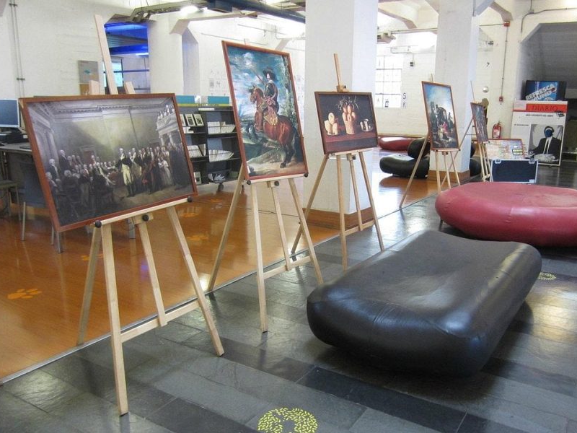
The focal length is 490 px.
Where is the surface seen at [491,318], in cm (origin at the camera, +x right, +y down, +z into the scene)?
(95, 48, 223)

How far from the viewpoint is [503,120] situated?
38.5ft

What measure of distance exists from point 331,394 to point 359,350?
0.84 ft

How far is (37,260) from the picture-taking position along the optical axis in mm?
4126

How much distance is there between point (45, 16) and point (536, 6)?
10474 mm

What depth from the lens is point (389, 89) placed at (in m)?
16.8

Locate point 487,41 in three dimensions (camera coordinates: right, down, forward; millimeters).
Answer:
(5443, -4791, 13034)

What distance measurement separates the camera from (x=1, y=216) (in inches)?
223

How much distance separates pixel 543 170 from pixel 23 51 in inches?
397

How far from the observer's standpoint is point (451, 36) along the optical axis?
7754 millimetres

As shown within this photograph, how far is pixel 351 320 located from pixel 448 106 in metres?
4.87

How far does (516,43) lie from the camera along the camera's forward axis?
37.3 feet

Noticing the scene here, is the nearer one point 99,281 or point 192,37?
point 99,281

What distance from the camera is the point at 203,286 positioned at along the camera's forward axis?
3.43 m

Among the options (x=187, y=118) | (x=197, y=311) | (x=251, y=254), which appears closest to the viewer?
(x=197, y=311)

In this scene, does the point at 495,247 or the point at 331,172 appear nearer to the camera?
the point at 495,247

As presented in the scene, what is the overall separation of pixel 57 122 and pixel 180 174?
649mm

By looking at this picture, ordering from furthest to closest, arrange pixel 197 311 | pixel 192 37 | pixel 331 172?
pixel 192 37 > pixel 331 172 > pixel 197 311

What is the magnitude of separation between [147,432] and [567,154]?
12830 millimetres

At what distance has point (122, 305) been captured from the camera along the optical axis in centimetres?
316

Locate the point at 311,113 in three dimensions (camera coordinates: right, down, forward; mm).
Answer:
(233, -1039, 4917)

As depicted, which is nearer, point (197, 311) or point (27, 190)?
point (197, 311)

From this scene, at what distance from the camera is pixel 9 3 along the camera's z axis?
8670 mm
